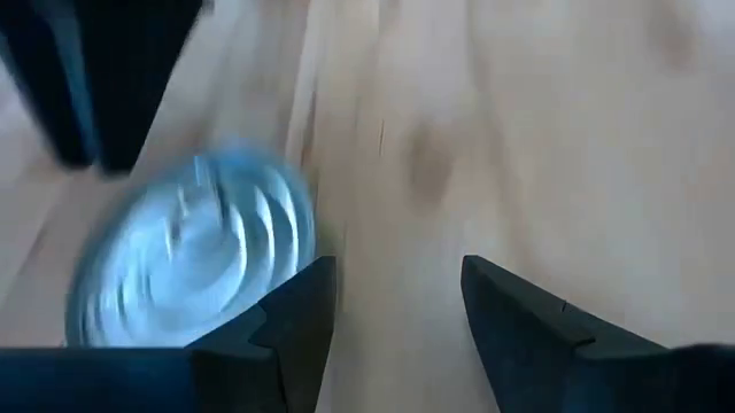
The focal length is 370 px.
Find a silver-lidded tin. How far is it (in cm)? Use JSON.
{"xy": [204, 241], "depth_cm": 13.0}
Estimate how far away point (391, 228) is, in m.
0.14
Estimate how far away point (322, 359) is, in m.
0.09
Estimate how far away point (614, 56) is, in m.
0.15
